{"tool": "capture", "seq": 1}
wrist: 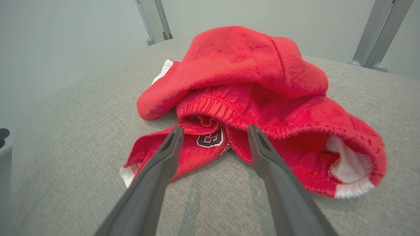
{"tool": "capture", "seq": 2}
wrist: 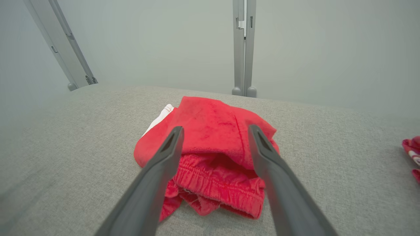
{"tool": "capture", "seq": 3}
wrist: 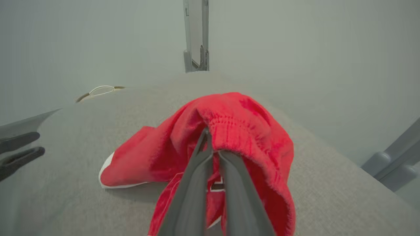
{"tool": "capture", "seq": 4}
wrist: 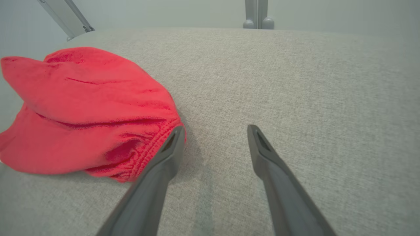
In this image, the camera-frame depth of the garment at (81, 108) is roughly 14.8 centimeters.
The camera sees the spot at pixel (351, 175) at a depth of 11.9 centimeters.
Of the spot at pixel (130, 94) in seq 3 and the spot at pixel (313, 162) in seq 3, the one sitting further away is the spot at pixel (130, 94) in seq 3.
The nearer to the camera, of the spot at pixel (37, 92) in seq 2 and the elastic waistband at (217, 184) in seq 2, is the elastic waistband at (217, 184) in seq 2.
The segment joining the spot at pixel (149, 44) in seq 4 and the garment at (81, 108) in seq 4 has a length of 21.6 centimeters.
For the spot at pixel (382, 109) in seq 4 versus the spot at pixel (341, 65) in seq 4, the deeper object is the spot at pixel (341, 65) in seq 4.
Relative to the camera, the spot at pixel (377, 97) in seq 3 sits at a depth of 41.2 centimeters.
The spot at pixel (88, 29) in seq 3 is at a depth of 68.0 centimeters.
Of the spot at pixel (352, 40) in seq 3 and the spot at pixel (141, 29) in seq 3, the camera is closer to the spot at pixel (352, 40) in seq 3.
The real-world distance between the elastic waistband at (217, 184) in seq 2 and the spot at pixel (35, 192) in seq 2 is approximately 26.9 centimeters.
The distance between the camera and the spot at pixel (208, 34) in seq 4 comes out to 30.1 centimeters.
